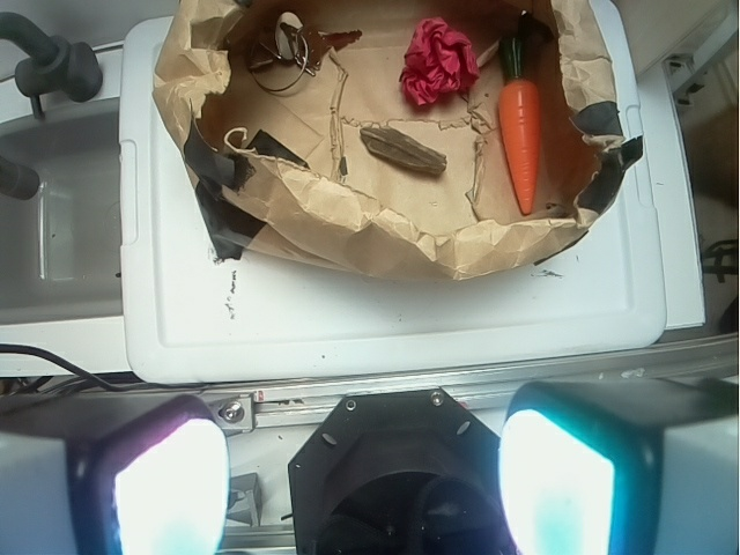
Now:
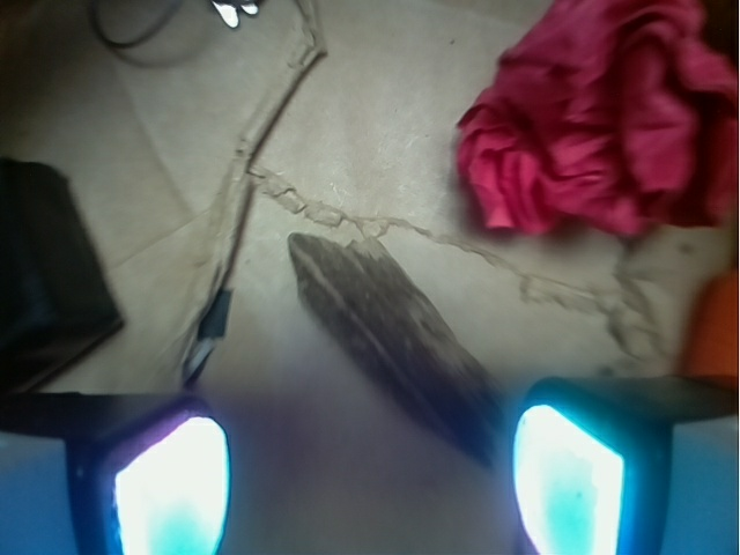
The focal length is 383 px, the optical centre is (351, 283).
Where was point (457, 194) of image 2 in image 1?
[406, 105]
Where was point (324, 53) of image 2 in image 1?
[348, 74]
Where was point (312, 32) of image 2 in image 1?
[342, 69]
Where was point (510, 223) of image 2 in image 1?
[424, 101]
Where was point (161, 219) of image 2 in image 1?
[312, 142]
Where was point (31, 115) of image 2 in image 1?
[246, 123]
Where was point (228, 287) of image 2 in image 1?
[344, 156]
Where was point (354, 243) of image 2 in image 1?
[380, 128]
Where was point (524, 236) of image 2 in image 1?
[432, 108]
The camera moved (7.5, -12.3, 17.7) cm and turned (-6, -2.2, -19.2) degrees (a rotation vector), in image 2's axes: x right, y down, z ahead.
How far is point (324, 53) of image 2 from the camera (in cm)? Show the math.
Match in image 1: (348, 74)
Lens distortion: small
Corrected for the turn = (348, 74) rotated by (6, 2.2, 19.2) degrees = (443, 33)
Disparity in x = 443 - 324 = 119 px
Pixels from centre = 443 - 351 = 92 px
Depth = (focal length * move right - pixels from centre * move ahead) / disparity = (383 * 7.5 - 92 * 17.7) / 119 = (2872.5 - 1628.4) / 119 = 1244.1 / 119 = 10.5 cm
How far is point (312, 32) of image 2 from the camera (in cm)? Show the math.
Match in image 1: (342, 69)
Lens distortion: too large to triangulate
Depth by eye ~ 10.1 cm
